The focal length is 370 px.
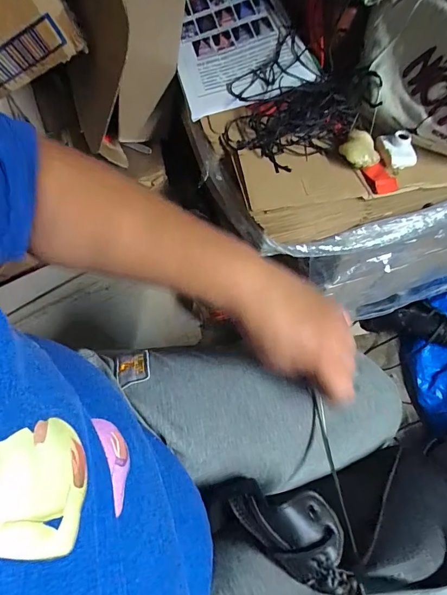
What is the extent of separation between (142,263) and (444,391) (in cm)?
66.6

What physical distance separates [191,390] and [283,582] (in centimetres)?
15.8

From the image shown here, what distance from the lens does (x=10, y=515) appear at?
0.127 meters

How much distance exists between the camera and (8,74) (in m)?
0.386

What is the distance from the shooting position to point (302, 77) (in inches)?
16.69

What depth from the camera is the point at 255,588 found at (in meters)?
0.276

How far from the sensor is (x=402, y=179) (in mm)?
402

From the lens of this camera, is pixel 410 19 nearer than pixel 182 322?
Yes

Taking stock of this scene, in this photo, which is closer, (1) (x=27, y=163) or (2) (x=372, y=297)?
(1) (x=27, y=163)

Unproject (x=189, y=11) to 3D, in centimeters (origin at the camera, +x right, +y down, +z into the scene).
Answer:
(-4.4, -36.8, 47.7)

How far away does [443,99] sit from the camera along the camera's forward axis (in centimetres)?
35.7

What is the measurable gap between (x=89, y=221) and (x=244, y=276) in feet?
0.392

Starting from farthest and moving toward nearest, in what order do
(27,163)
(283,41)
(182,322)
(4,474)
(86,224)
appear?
(182,322) → (283,41) → (86,224) → (27,163) → (4,474)

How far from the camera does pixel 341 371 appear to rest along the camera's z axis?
0.913 feet

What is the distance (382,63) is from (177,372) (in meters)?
0.376

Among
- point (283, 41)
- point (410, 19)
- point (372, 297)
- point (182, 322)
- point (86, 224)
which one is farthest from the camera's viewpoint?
point (182, 322)

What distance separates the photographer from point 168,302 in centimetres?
64.6

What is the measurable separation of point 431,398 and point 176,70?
0.705 meters

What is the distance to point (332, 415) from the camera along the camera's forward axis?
1.062ft

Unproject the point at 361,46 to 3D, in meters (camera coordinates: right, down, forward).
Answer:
(0.146, -0.267, 0.396)

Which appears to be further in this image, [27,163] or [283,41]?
[283,41]

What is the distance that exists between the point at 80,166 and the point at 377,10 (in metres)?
0.340

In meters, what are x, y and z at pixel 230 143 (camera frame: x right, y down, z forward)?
(0.008, -0.177, 0.426)
